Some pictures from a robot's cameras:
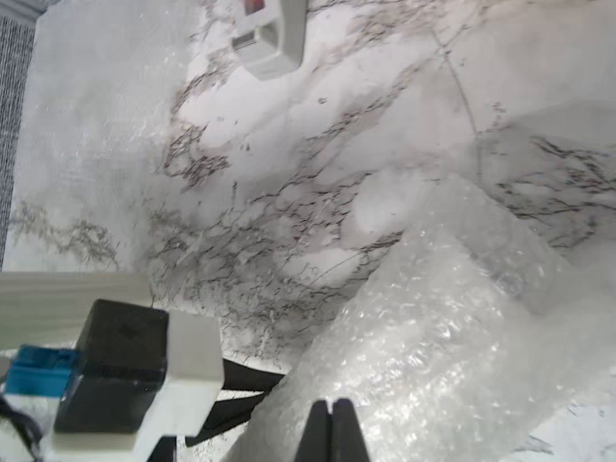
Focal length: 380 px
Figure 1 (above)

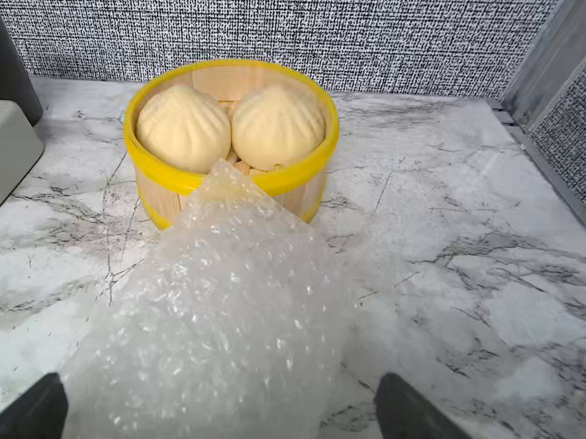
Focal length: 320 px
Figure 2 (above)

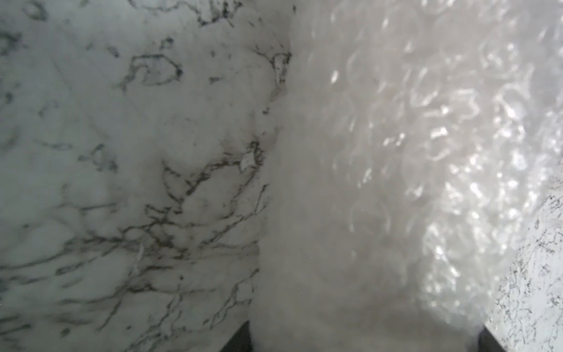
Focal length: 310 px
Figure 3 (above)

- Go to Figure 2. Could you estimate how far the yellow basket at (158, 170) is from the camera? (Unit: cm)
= 18.9
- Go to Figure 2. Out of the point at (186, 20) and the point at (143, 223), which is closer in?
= point at (143, 223)
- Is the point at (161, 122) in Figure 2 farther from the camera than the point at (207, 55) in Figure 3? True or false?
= True.
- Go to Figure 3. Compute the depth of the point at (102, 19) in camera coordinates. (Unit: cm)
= 9.2
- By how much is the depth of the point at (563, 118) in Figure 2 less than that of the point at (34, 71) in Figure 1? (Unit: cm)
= 26.8
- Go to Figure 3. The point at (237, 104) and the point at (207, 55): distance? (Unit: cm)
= 1.6
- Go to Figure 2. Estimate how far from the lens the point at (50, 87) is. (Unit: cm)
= 35.4
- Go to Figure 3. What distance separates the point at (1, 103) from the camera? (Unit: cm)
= 9.1
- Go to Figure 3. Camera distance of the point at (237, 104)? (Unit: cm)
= 10.3
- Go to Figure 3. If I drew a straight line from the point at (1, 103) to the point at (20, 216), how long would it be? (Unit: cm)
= 2.6
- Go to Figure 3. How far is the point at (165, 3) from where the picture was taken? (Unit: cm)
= 9.4
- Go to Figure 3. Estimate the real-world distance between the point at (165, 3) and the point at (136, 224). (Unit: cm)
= 5.9
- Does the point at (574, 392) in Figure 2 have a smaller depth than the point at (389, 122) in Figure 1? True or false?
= True.
